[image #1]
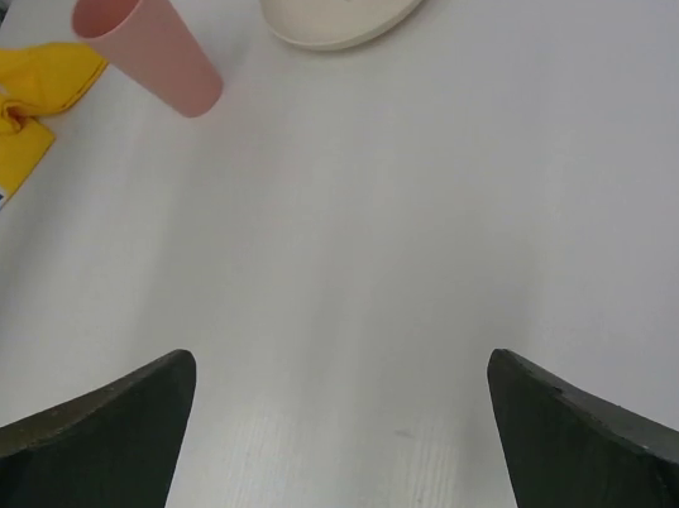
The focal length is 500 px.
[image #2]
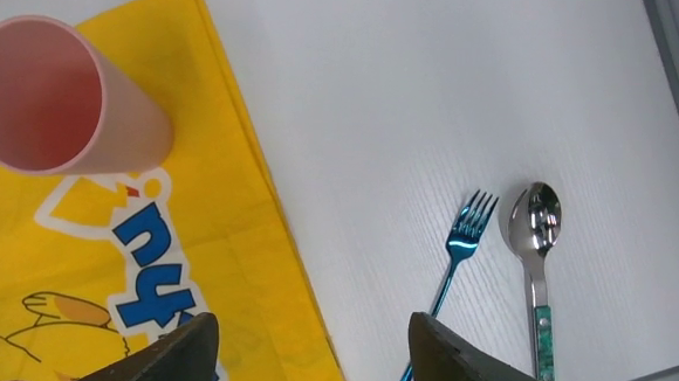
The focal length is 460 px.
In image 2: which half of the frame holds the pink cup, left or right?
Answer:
left
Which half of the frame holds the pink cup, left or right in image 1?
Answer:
left
